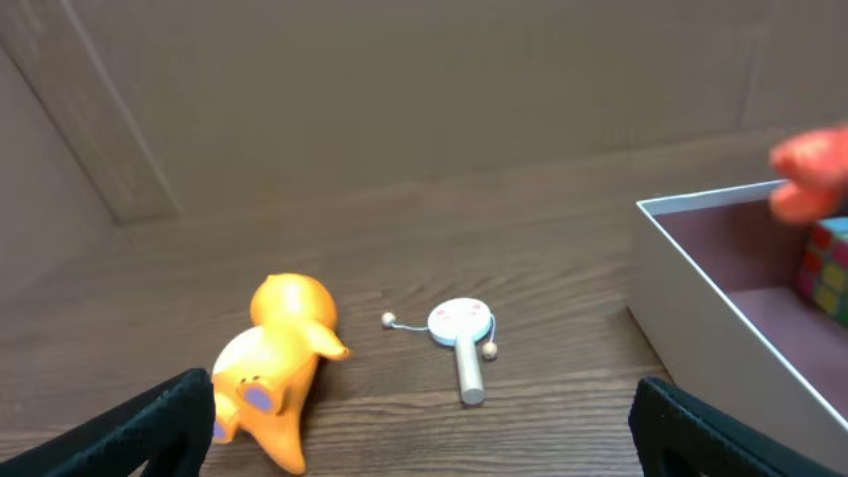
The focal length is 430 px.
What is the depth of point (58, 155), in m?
0.59
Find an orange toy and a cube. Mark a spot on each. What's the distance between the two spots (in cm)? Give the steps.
Orange toy: at (266, 363), depth ≈ 24.7 cm
Cube: at (823, 273), depth ≈ 28.9 cm
Difference across the image ≈ 36.5 cm
Depth difference = 28.9 − 24.7 = 4.2 cm
Straight-line distance = √(difference across the image² + depth difference²) = √(36.5² + 4.2²) = 36.7 cm
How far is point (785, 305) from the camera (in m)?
0.30
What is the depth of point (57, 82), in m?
0.55
